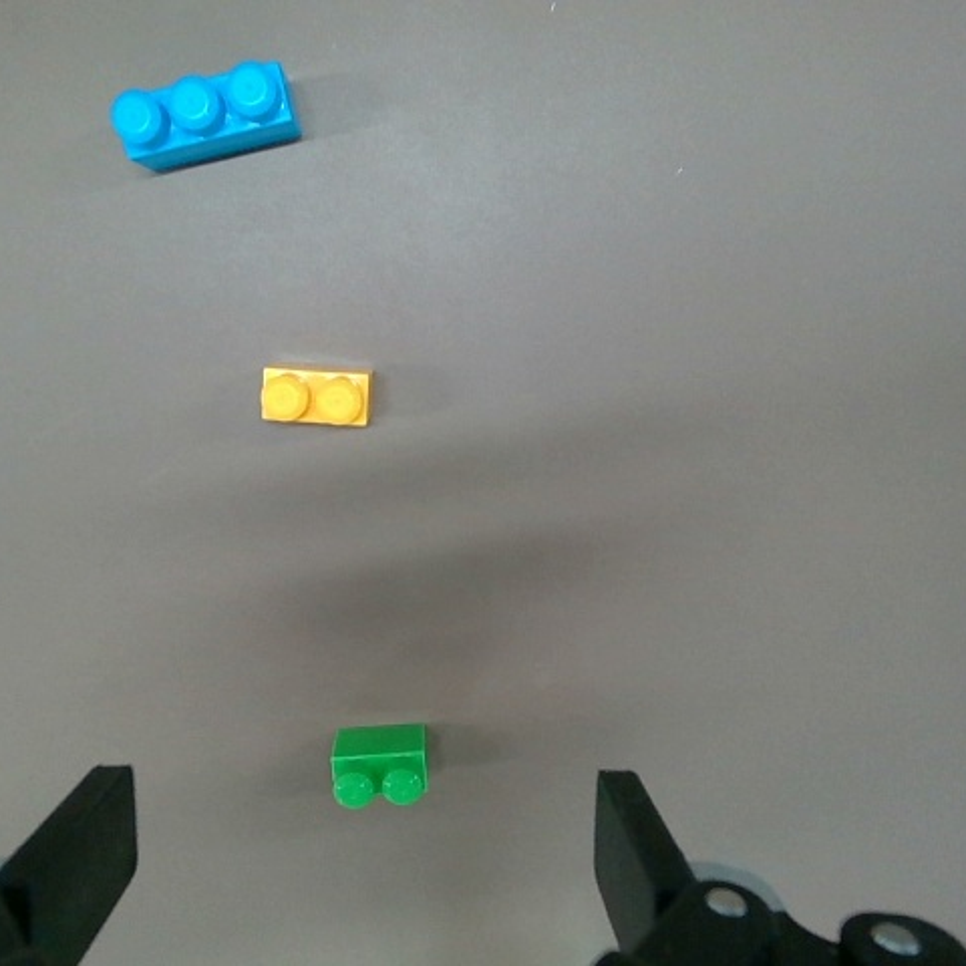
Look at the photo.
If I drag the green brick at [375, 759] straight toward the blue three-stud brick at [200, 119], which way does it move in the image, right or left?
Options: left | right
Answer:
left
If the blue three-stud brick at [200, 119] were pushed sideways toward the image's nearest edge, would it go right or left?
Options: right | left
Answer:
left
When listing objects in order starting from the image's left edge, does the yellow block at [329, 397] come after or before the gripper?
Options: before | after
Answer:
before
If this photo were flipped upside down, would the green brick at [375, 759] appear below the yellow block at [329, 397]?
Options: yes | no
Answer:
no
